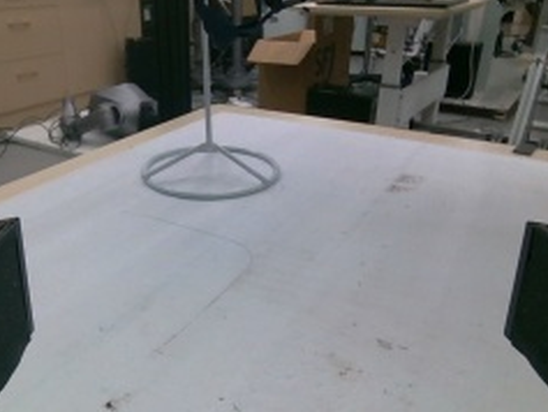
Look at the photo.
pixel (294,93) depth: 7.5 ft
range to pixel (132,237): 1.2 ft
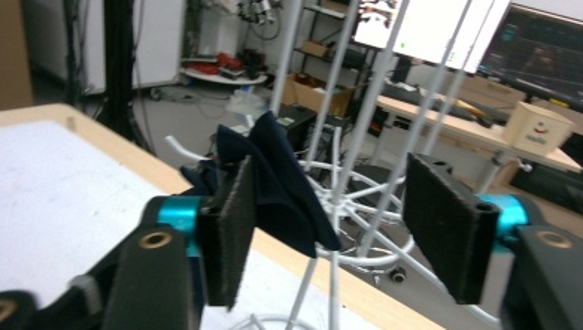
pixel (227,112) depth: 8.3 ft
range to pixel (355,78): 9.7 ft
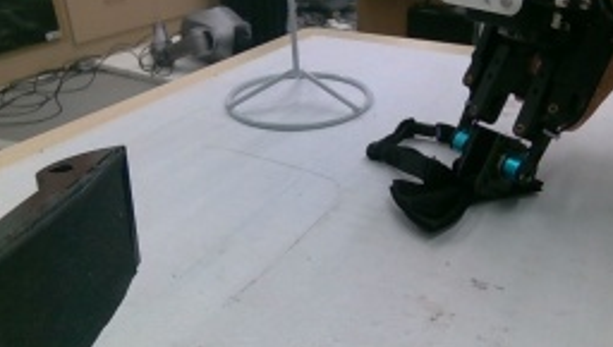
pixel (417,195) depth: 1.0 ft
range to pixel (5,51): 8.4 ft
